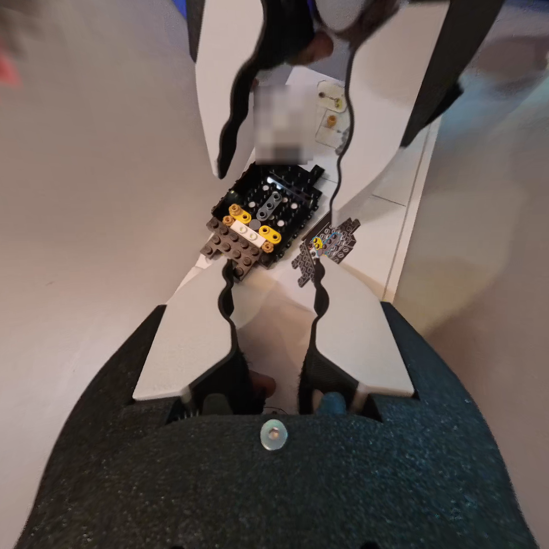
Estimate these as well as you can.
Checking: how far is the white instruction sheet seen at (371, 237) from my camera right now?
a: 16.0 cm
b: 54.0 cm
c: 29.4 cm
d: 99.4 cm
a

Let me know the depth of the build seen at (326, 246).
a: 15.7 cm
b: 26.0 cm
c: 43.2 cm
a

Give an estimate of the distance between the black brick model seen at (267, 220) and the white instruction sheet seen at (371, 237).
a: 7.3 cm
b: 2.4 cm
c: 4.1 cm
a

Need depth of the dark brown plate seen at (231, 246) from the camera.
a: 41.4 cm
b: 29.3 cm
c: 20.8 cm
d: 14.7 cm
d

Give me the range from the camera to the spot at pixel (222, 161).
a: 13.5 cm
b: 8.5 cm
a

